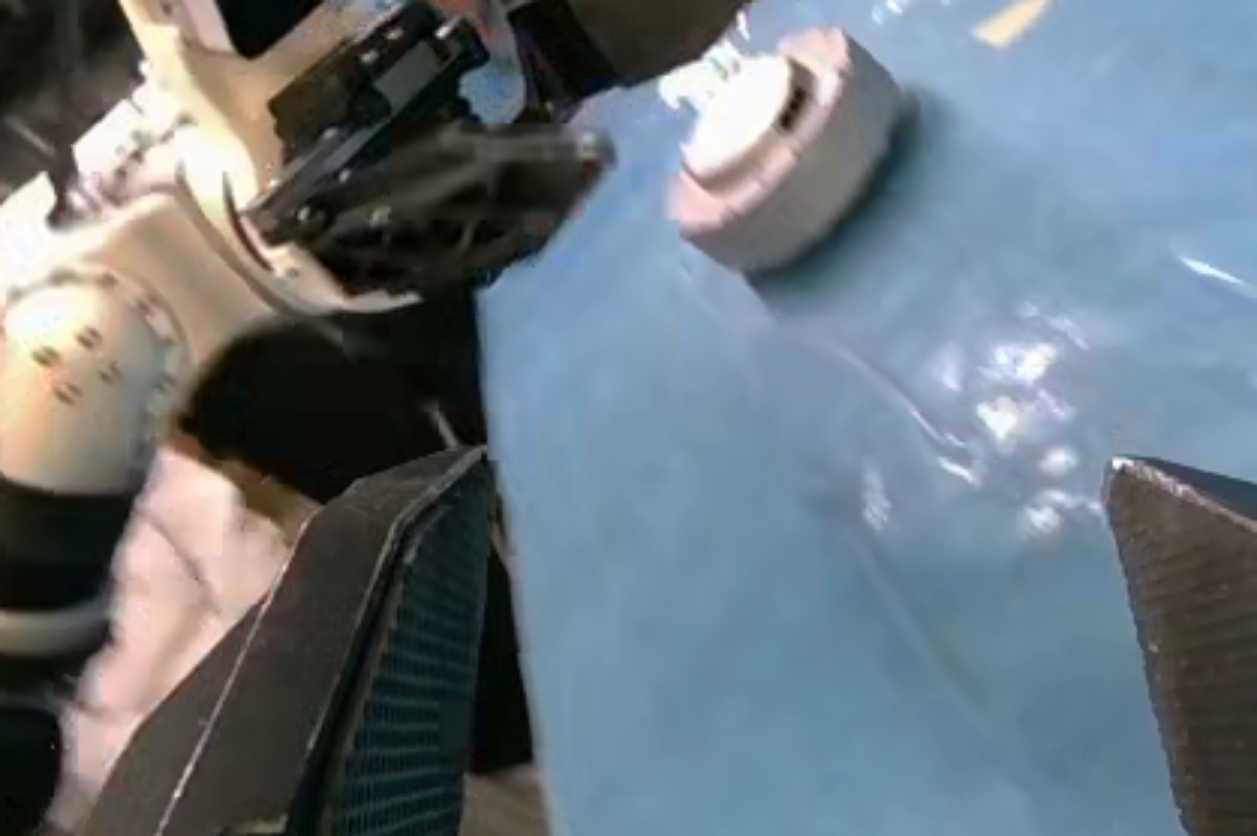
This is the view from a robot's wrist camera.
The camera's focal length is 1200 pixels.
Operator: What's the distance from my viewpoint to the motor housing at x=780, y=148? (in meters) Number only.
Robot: 0.40
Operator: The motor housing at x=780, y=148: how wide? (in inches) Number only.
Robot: 3
